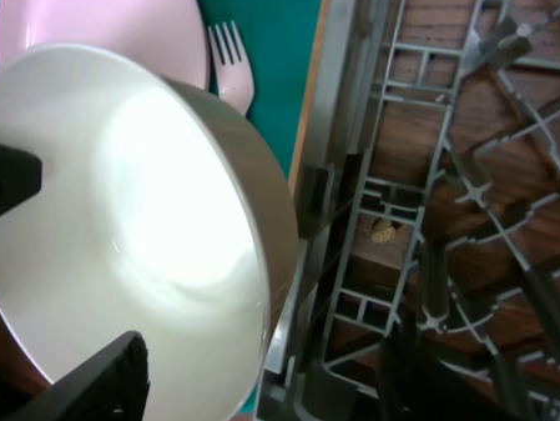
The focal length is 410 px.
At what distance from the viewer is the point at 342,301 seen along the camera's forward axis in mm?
259

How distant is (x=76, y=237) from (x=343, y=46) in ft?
0.433

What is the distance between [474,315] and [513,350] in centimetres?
4.4

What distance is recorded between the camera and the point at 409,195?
0.742 ft

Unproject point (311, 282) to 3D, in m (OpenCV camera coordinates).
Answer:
(0.014, 0.034, 0.191)

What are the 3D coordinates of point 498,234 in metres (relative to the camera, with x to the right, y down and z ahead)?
(0.104, 0.011, 0.198)

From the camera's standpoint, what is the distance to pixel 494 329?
243 mm

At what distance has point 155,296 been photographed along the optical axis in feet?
0.569

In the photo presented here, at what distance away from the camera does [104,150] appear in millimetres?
161

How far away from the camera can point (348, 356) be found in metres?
0.262

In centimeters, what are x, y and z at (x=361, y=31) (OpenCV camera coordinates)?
(3.2, -7.2, 16.3)

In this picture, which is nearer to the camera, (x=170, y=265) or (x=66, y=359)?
(x=66, y=359)

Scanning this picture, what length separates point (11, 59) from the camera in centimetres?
10.6

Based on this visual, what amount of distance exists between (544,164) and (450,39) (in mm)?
81

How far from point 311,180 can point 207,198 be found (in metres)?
0.041

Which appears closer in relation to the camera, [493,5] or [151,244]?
[151,244]

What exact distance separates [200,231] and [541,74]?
181 mm

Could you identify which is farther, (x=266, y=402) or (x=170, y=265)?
(x=266, y=402)

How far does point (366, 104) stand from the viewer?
181 mm

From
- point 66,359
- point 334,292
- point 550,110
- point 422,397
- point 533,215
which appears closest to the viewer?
point 422,397

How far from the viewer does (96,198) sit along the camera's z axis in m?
0.172

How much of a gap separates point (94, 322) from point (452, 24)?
22.2 centimetres

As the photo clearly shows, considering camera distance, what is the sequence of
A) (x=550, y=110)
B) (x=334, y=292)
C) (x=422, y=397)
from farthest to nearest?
(x=334, y=292) → (x=550, y=110) → (x=422, y=397)
